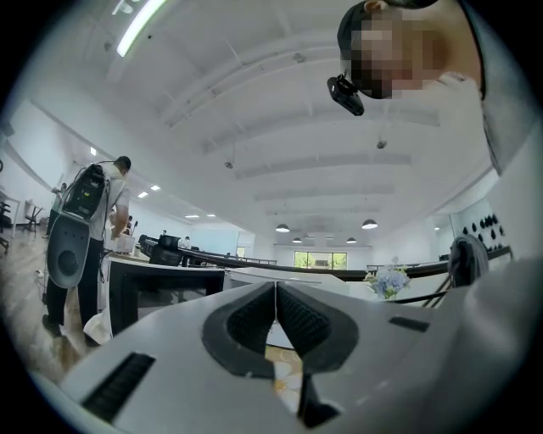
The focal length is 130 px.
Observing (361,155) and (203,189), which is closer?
(361,155)

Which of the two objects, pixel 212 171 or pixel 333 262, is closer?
pixel 212 171

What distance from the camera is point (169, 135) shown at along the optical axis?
85.84 inches

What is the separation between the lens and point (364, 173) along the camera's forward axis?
3252 millimetres

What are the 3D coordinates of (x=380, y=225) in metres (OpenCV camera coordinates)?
(5.241, 0.420, 5.145)

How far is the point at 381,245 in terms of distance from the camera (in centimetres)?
514.3

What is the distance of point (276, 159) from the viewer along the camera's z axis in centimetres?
341.4

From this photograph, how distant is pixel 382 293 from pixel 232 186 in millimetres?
4639

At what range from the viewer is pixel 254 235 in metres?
5.796

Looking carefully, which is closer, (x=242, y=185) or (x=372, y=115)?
(x=372, y=115)

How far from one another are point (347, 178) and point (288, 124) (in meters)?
2.560

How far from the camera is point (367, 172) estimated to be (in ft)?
10.404

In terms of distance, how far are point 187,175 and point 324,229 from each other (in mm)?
6174

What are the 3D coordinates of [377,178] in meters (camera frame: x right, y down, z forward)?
(3.316, -1.206, 3.281)

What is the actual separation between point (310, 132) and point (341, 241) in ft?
17.799

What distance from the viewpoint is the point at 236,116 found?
2.157 metres

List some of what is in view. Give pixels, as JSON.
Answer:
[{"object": "person", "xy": [117, 188]}]

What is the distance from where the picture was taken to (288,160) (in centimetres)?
341.4
